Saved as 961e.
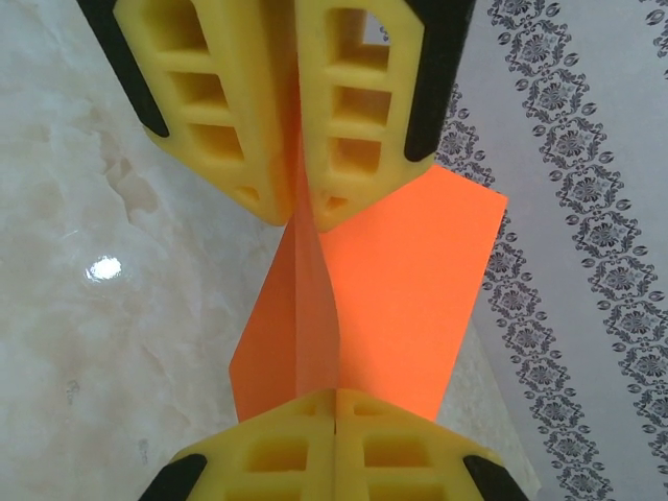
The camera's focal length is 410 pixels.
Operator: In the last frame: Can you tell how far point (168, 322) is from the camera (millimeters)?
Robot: 262mm
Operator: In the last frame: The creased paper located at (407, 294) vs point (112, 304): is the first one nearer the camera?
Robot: Yes
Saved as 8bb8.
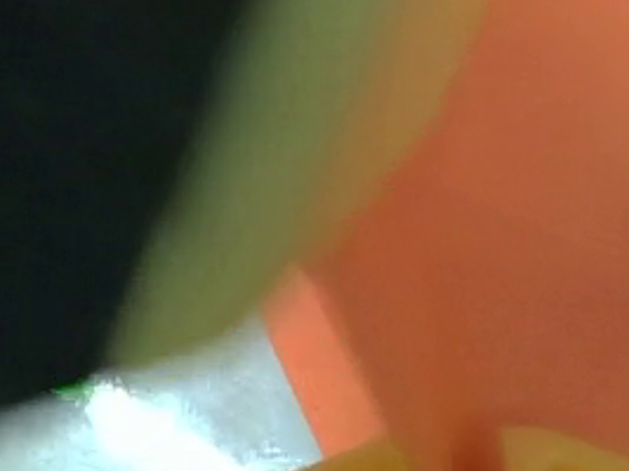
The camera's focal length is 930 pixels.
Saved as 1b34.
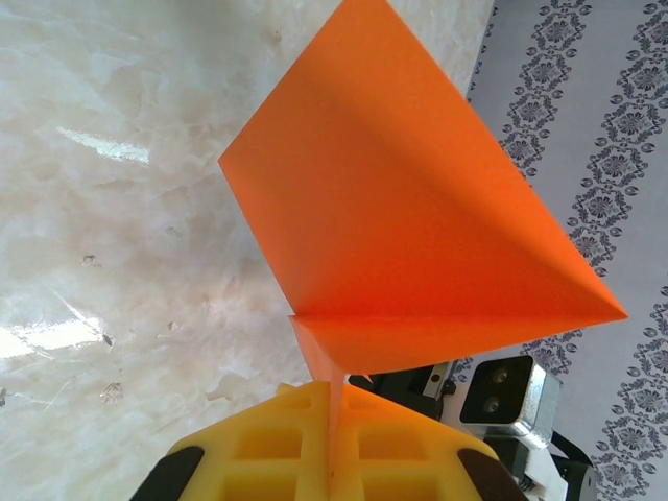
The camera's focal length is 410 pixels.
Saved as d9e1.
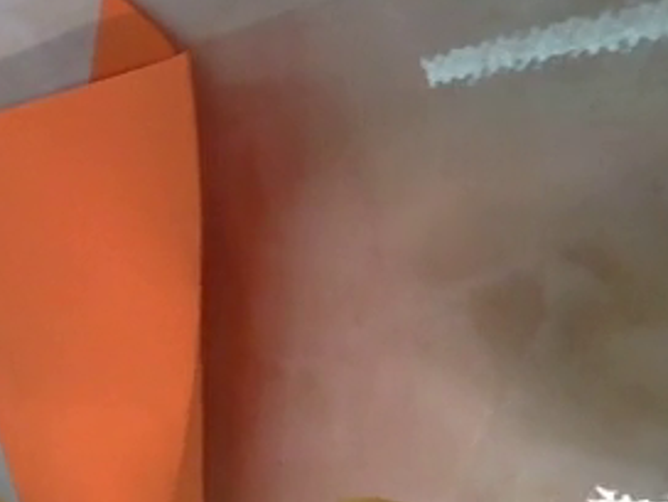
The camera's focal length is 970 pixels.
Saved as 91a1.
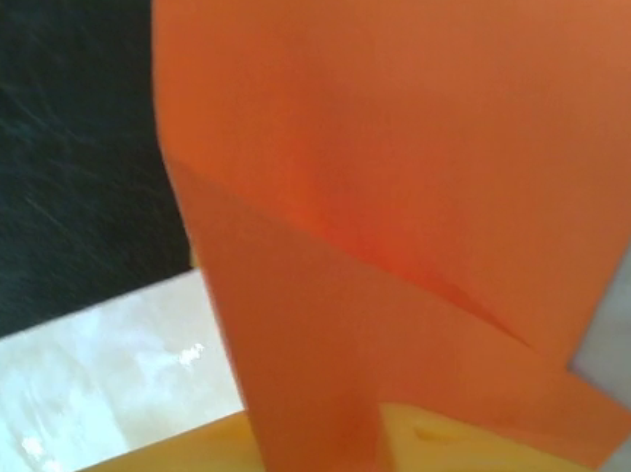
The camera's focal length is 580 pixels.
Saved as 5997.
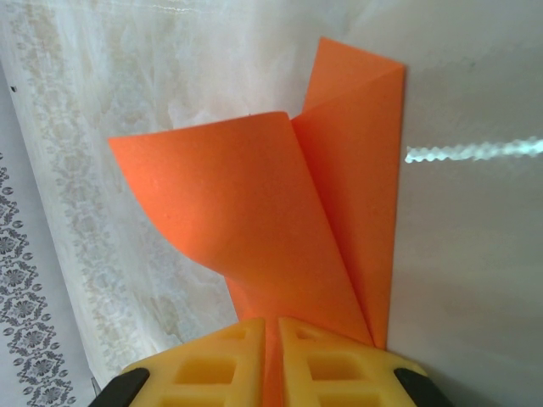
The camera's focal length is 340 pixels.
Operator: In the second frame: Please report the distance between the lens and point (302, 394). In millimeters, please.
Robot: 114mm
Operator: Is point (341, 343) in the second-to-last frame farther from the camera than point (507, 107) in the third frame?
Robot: No
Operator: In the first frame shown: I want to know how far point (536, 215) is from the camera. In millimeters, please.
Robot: 514mm
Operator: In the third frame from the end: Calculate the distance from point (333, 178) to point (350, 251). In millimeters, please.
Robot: 9mm
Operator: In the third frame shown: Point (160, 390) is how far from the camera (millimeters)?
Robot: 306mm
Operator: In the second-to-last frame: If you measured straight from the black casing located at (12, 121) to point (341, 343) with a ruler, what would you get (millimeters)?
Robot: 53mm
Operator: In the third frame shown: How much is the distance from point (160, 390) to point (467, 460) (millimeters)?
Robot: 294mm
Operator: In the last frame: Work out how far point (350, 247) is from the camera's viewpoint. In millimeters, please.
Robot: 69mm
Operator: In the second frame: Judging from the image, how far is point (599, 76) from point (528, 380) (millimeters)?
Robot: 35mm
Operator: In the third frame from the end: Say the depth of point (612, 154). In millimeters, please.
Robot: 91mm
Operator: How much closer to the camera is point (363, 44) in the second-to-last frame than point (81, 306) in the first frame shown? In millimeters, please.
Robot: 133mm
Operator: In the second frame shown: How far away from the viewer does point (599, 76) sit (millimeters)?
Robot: 99mm
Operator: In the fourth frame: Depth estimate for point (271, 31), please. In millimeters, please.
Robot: 110mm
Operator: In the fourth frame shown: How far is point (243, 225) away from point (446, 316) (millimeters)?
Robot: 30mm
